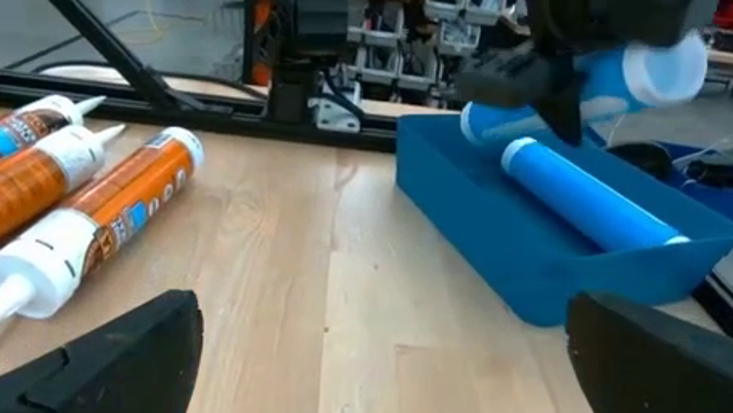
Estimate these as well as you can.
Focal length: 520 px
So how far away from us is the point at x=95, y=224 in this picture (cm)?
around 33cm

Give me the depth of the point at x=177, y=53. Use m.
around 2.96m

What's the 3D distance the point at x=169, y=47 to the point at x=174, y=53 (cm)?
around 15cm

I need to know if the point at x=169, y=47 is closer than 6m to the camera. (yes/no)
yes

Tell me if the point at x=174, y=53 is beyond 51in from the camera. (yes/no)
yes

